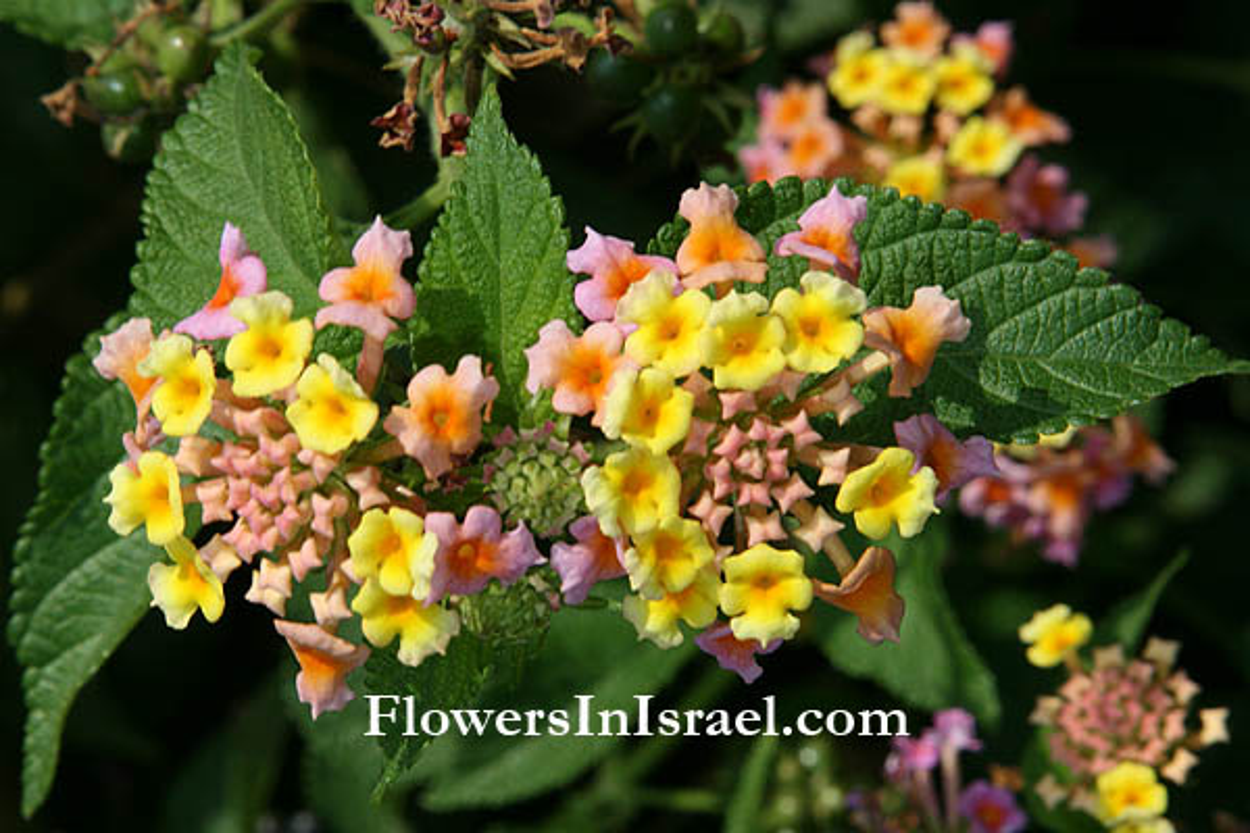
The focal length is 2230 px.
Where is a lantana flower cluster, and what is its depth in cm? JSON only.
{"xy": [744, 427], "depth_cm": 15.1}
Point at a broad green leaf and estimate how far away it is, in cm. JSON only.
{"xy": [1011, 313], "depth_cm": 16.1}
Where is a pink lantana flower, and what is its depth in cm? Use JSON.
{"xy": [442, 413], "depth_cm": 14.9}
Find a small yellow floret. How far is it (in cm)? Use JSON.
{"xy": [267, 344], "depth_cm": 14.9}
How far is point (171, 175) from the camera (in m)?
0.17
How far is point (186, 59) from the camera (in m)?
0.19
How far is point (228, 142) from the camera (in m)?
0.17
